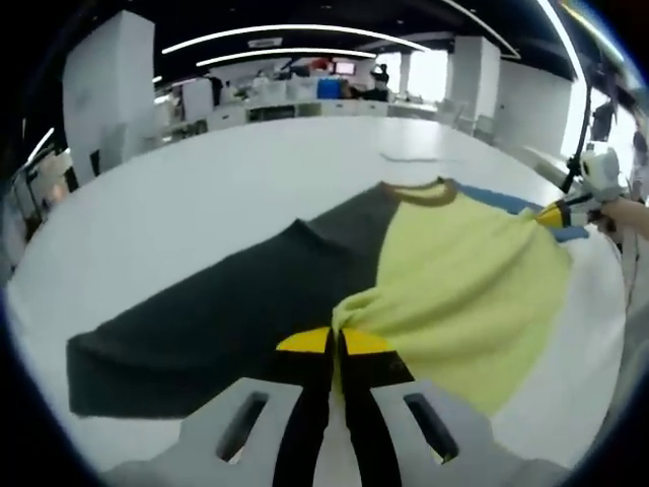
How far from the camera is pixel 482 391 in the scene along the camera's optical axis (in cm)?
8.8

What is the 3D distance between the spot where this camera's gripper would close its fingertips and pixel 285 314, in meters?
0.034

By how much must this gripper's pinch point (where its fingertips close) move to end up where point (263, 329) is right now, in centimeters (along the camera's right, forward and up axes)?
(-4.4, 0.5, -1.0)

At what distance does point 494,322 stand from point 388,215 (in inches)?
6.27

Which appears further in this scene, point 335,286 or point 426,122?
point 426,122

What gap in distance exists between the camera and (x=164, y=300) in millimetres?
136

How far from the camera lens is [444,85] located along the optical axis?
4001 mm

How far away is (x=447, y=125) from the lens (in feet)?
6.670

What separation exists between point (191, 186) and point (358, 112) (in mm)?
2244

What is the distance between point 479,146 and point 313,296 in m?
0.893

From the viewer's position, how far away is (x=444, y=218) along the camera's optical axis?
0.239 metres

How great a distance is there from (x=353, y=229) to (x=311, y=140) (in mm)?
379

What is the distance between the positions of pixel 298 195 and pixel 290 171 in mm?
85

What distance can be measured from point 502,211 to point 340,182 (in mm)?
264

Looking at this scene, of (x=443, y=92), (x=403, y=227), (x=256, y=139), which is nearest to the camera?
(x=403, y=227)

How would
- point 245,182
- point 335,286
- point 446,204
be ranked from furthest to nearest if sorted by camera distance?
point 245,182
point 446,204
point 335,286

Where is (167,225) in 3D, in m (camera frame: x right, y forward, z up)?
(-0.217, 0.221, 0.017)

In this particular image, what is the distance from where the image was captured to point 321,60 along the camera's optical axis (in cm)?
532.6

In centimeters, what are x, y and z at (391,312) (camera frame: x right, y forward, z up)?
(3.8, 13.2, -4.9)

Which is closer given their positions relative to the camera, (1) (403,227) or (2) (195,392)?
(2) (195,392)

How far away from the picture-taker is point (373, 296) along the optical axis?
5.80 inches

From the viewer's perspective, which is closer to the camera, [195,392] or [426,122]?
[195,392]

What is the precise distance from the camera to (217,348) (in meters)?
0.114

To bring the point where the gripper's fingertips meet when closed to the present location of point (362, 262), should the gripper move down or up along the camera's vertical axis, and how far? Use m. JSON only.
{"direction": "up", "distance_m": 0.030}

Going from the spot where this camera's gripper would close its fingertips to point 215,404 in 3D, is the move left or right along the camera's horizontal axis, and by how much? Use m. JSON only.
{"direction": "left", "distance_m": 0.036}

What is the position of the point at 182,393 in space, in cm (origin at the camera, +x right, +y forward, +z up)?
(-9.7, 8.4, -9.9)

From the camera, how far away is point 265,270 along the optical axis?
6.73 inches
